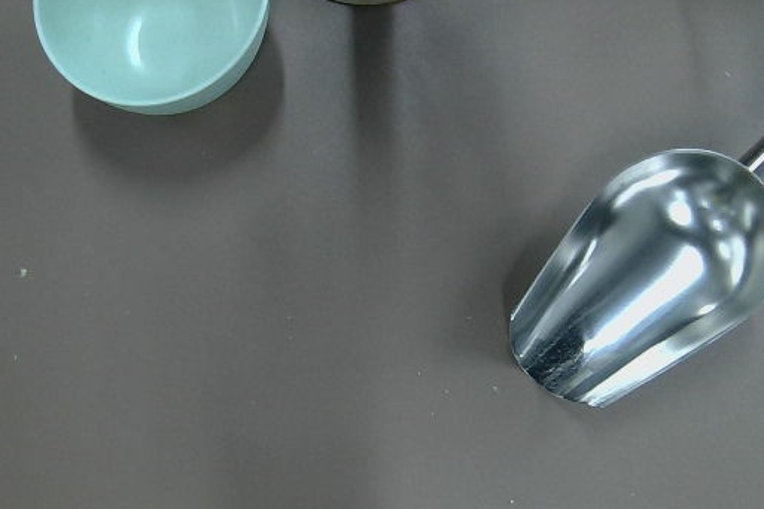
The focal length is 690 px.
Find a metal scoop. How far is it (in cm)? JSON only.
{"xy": [670, 258], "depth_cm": 36.5}
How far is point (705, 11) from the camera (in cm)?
40.2
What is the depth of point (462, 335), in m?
0.396
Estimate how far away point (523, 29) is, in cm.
41.2
